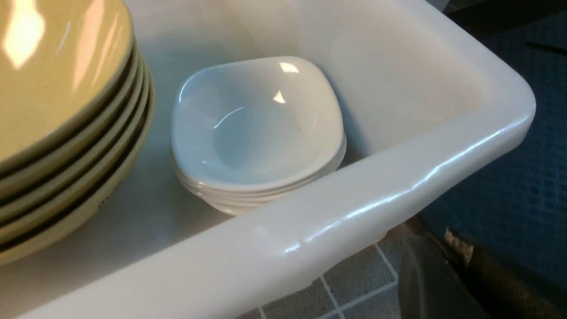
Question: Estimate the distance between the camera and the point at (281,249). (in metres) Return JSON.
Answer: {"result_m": 0.145}

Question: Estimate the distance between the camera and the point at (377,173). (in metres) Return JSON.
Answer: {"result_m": 0.163}

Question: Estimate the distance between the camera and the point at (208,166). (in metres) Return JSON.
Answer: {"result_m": 0.286}

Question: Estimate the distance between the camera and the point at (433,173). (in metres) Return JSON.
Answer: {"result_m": 0.160}

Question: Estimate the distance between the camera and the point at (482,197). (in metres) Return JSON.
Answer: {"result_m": 0.317}

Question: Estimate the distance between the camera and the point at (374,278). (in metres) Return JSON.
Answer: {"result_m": 0.293}

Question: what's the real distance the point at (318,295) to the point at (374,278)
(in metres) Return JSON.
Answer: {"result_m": 0.043}

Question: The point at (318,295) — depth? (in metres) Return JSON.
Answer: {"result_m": 0.287}

